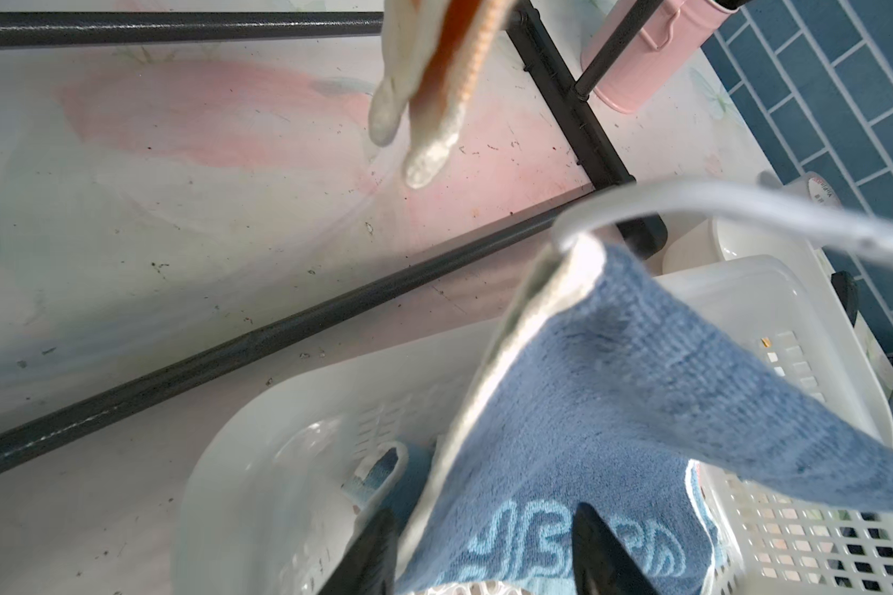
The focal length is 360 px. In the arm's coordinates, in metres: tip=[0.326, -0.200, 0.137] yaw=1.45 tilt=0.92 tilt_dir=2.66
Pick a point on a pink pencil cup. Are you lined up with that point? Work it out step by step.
Pink pencil cup: pixel (687, 17)
Going straight down, the gripper lands at: (393, 482)
Error right in the picture ~ 0.198 m
Error up in the picture ~ 0.336 m
Picture right, in the arm's axes = (cos(yaw), sin(yaw)) = (cos(1.45), sin(1.45)) = (0.121, 0.993)
Picture up, in the arm's axes = (-sin(yaw), cos(yaw)) = (-0.993, 0.121)
Move = error right * picture right + error up * picture up = 0.198 * (0.121, 0.993) + 0.336 * (-0.993, 0.121) = (-0.310, 0.237) m
New position = tip + move = (0.326, -0.200) + (-0.310, 0.237) = (0.016, 0.037) m
Length of the move = sqrt((-0.310)**2 + 0.237**2) = 0.390 m
Lined up (within 0.02 m)? 0.390 >= 0.02, so no
